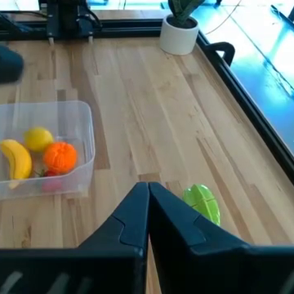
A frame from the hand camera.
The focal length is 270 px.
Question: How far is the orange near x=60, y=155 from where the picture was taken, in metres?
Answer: About 0.418m.

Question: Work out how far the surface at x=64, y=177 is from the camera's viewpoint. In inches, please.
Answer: About 15.2in.

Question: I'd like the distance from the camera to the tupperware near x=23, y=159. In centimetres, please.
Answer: About 40.7cm.

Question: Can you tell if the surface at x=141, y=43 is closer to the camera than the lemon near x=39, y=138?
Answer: Nope.

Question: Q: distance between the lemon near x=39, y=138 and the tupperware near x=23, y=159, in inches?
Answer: About 1.8in.

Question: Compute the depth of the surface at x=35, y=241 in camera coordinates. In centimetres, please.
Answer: About 36.6cm.

